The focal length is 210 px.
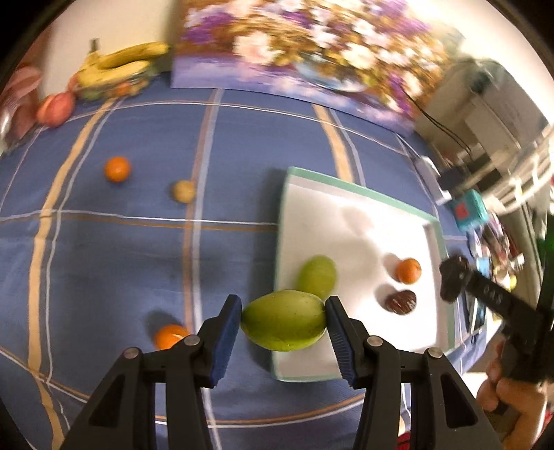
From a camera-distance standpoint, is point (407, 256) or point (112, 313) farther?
point (407, 256)

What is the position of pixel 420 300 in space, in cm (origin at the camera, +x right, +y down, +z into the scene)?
(21.2, 8.6, 26.1)

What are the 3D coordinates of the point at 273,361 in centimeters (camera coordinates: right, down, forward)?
(-0.5, 10.0, 15.9)

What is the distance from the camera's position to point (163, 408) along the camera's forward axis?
0.431ft

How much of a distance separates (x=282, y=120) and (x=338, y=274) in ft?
0.855

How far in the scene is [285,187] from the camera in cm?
22.6

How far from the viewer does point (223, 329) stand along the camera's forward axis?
0.270ft

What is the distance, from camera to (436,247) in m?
0.302

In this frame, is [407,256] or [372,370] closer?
[372,370]

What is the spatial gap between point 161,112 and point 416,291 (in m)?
0.485

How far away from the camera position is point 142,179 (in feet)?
0.688

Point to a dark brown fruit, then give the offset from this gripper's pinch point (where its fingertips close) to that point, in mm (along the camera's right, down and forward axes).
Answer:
(401, 301), offset (146, 35, 88)

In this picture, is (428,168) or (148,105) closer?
(148,105)

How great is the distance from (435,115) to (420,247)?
50.3cm

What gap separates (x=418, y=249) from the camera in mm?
298

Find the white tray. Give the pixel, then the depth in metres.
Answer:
[350,222], 0.271 metres

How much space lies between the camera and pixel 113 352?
0.449 ft

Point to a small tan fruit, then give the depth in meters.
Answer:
[184,191], 0.204 meters

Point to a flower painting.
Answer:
[305,52]

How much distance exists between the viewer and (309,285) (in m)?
0.188

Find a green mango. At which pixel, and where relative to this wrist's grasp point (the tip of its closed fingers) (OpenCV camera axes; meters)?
(284,320), offset (0.002, 0.004, -0.028)

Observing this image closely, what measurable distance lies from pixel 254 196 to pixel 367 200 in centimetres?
16.0
